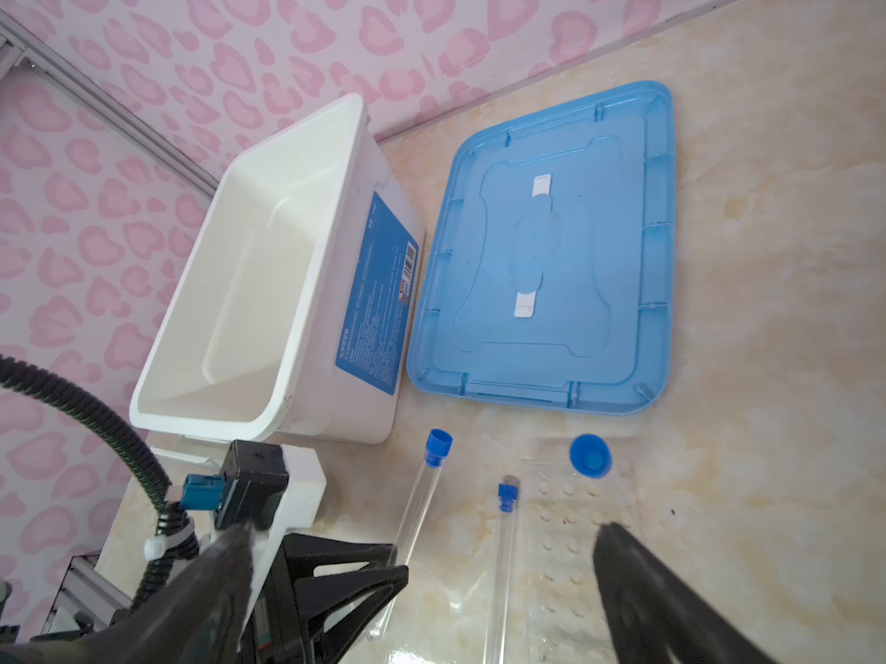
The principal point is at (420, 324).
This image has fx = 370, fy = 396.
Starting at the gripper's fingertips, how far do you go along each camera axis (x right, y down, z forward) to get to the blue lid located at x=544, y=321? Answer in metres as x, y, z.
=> 0.119, -0.060, 0.263
